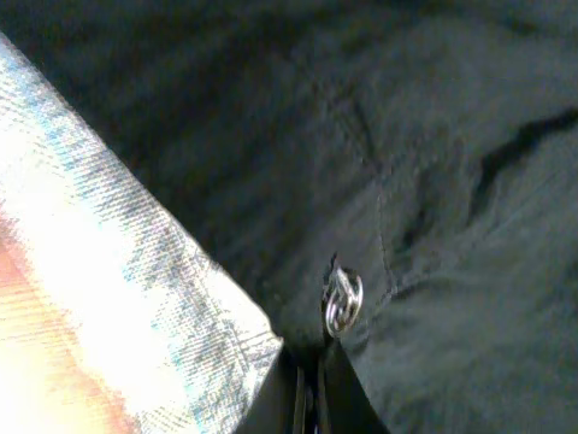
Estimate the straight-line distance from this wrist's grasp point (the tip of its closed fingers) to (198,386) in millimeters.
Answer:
67

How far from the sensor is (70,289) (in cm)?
13.6

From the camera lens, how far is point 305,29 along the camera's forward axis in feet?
0.485

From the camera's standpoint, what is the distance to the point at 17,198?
0.128m

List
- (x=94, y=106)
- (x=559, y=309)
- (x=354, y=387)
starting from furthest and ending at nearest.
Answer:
(x=559, y=309) > (x=94, y=106) > (x=354, y=387)

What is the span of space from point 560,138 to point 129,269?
20.1cm

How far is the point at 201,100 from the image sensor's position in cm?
14.1

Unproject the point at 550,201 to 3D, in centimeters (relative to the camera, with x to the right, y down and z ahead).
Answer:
(13.2, -0.8, 18.7)

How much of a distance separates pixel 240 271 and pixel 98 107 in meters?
0.073

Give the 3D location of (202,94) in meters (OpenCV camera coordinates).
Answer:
(-0.030, -0.043, 0.141)

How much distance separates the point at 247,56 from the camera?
0.470ft

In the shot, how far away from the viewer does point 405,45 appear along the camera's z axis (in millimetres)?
159

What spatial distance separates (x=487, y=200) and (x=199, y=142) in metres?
0.128

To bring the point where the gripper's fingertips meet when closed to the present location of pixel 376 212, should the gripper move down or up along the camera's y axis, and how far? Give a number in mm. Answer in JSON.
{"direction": "up", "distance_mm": 36}

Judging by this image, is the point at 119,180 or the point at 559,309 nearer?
the point at 119,180

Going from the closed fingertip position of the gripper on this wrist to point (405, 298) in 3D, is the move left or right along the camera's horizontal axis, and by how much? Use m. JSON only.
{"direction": "right", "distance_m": 0.044}

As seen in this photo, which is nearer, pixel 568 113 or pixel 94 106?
pixel 94 106

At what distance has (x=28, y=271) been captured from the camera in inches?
5.25

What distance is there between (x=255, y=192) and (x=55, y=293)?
2.96 inches

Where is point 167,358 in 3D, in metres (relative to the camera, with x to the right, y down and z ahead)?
(-0.043, 0.050, 0.142)

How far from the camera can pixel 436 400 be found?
0.177 m

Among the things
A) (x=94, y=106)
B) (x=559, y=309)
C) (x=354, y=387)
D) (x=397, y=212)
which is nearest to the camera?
(x=354, y=387)

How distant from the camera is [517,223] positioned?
0.597 feet

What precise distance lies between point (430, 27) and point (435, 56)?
1.2 cm

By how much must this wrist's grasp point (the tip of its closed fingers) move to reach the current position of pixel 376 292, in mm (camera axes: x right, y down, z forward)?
(31, -2, 67)

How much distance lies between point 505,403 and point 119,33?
23.0cm
